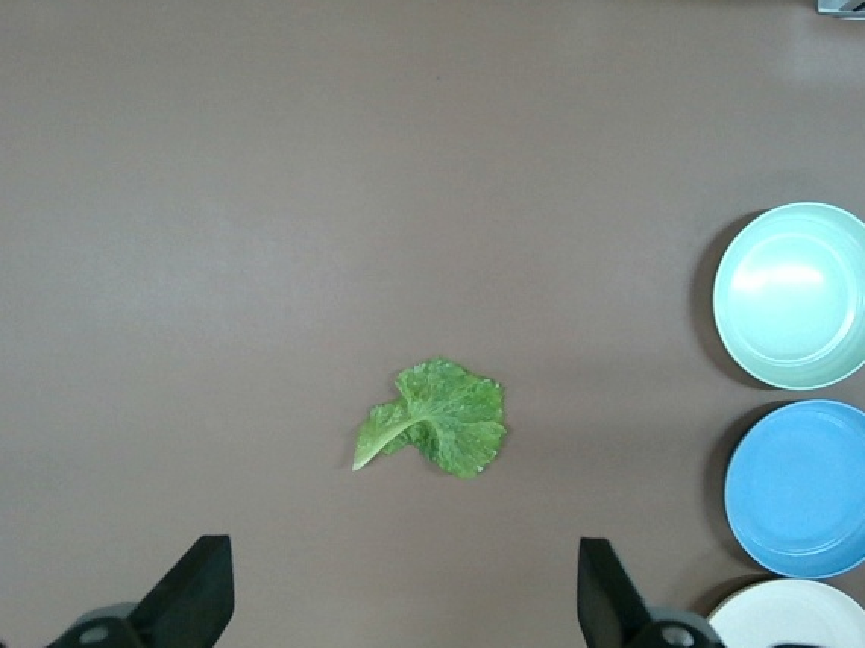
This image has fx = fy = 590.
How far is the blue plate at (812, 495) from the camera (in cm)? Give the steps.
Real size: about 19.7 cm
Edges: (814, 401), (814, 577)
Apparent size = 577 - 401 = 176 px
Distance from the camera = focal length * real size / apparent size = 590 * 19.7 / 176 = 66.0 cm
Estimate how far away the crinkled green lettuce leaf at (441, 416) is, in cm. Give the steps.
Real size: about 14.4 cm
Edges: (370, 411), (503, 421)
Apparent size = sqrt((503 - 370)^2 + (421 - 411)^2) = 133 px
Distance from the camera = focal length * real size / apparent size = 590 * 14.4 / 133 = 63.9 cm
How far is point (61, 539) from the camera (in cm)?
63.2
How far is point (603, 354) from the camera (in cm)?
64.2
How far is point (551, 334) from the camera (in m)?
0.64
